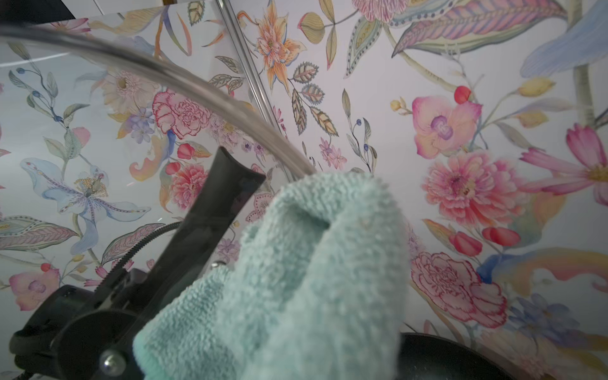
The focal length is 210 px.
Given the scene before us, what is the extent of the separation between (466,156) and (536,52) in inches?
4.46

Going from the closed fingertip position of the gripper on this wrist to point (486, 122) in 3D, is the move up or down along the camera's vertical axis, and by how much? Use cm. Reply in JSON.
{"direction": "up", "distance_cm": 11.4}

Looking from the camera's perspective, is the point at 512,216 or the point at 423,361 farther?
the point at 423,361

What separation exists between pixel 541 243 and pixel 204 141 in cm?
72.3

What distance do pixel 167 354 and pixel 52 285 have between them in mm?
720

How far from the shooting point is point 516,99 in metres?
0.21

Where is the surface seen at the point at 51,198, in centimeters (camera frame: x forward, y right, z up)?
(51.4, -59.6, -3.7)

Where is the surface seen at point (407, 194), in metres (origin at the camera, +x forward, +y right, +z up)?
(0.375, 0.195, -0.020)

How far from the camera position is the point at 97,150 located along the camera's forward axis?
0.55 metres

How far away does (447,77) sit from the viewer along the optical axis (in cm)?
25.5

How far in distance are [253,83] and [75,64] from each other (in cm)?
44.0

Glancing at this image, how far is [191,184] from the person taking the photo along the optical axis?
64.1 cm

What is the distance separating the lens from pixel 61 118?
0.52 metres

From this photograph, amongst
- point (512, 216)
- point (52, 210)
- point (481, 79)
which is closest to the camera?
point (481, 79)

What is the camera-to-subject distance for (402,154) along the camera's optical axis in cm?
35.0

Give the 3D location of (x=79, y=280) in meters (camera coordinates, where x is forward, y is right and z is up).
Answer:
(0.537, -0.551, -0.232)

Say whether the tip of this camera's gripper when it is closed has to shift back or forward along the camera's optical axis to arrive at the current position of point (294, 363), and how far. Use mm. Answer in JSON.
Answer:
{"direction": "back", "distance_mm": 48}

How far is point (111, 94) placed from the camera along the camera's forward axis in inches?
21.90

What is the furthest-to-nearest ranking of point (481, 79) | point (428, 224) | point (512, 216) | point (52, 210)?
point (52, 210) > point (428, 224) > point (512, 216) > point (481, 79)

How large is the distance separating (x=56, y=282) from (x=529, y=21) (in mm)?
934

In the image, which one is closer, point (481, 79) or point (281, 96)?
point (481, 79)

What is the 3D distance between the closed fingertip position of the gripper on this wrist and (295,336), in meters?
0.05

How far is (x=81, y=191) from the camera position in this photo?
53.7cm

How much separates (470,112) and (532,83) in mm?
54

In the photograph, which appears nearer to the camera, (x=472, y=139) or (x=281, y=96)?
(x=472, y=139)

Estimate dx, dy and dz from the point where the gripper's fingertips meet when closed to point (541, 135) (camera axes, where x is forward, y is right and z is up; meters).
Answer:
(0.113, 0.241, 0.094)

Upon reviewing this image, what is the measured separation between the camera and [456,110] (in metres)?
0.26
